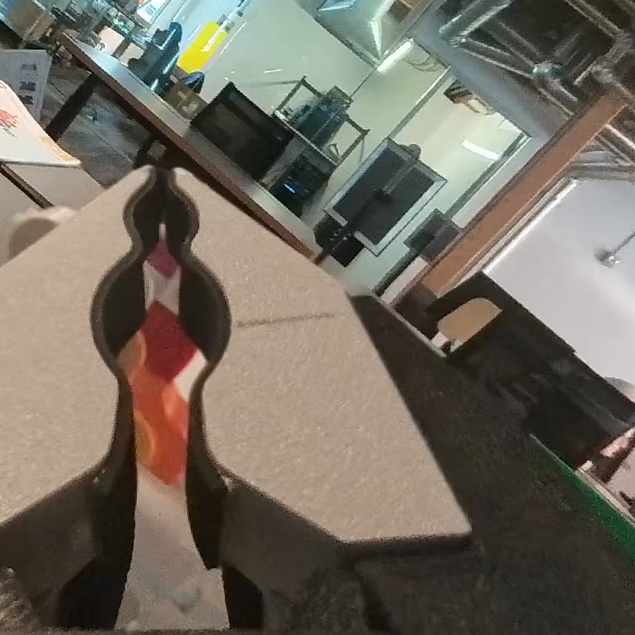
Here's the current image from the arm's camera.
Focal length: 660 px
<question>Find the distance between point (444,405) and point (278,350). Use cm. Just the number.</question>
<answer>2.1</answer>
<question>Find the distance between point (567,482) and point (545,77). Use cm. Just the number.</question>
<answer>565.4</answer>
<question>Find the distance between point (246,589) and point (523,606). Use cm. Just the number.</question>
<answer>18.3</answer>
